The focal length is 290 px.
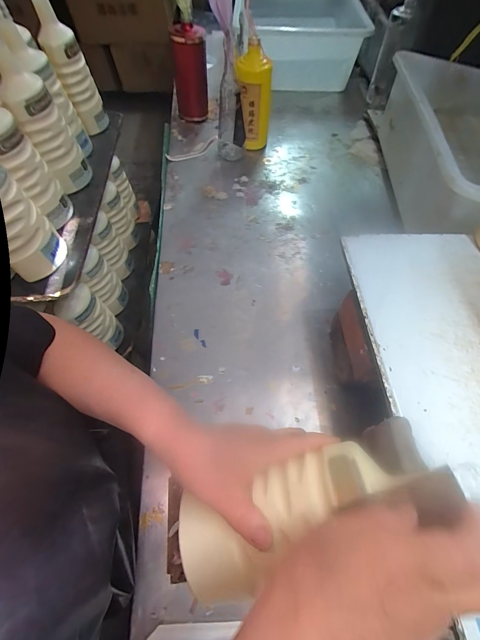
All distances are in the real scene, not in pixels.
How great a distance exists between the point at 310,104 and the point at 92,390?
38.29 inches

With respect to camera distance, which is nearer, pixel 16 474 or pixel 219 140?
pixel 16 474

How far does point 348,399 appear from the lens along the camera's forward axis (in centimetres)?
42.5

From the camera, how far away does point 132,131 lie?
1385 mm

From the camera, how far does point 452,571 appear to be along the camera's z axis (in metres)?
0.144

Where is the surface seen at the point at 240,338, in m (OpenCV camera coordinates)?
(0.001, 0.033, 0.485)

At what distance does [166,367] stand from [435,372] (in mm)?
358

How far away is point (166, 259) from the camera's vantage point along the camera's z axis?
0.566m

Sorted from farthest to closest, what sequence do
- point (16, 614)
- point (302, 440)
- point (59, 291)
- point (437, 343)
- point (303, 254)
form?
point (303, 254)
point (59, 291)
point (437, 343)
point (302, 440)
point (16, 614)

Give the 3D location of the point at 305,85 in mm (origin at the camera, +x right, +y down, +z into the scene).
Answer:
(195, -685, 904)

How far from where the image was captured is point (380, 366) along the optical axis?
0.327m

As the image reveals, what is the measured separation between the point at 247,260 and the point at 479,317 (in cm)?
37.4

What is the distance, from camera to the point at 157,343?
0.474 meters

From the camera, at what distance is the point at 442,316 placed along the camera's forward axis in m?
0.366

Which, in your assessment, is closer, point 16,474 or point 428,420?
point 16,474

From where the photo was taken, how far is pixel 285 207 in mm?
657

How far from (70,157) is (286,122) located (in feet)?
1.878

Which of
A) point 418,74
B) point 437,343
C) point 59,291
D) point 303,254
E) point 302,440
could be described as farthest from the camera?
point 418,74

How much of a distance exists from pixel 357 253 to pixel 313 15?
86.6 centimetres

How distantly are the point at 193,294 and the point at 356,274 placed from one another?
27.3cm

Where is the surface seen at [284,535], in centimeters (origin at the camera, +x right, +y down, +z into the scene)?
(3.5, 16.9, 22.0)

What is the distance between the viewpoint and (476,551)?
0.481ft
